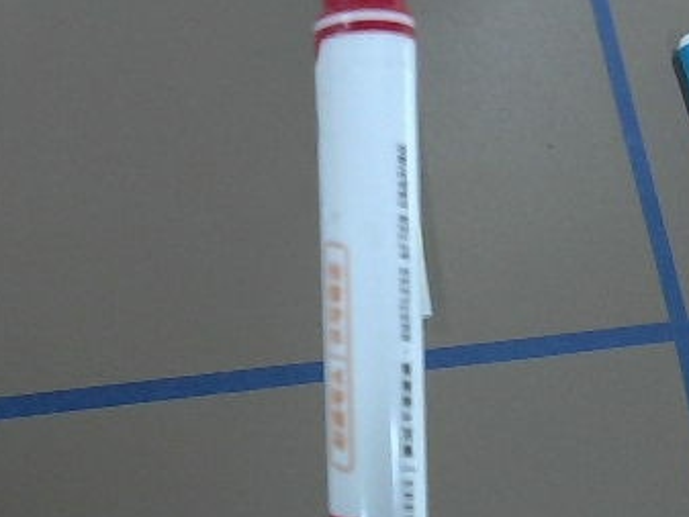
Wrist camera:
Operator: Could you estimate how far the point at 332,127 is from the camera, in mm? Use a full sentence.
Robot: The z-distance from the camera to the point at 332,127 is 144 millimetres.
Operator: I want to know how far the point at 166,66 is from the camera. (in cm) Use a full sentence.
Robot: Seen from the camera, the point at 166,66 lies at a depth of 49.0 centimetres.
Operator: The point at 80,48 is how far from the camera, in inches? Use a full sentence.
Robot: The point at 80,48 has a depth from the camera of 19.1 inches.
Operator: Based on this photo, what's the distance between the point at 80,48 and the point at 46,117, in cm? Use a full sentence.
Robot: Going straight from the point at 80,48 to the point at 46,117 covers 4.2 centimetres.
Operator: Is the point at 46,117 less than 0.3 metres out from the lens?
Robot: No.
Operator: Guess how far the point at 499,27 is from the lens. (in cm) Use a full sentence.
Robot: From the lens, the point at 499,27 is about 52.7 centimetres away.
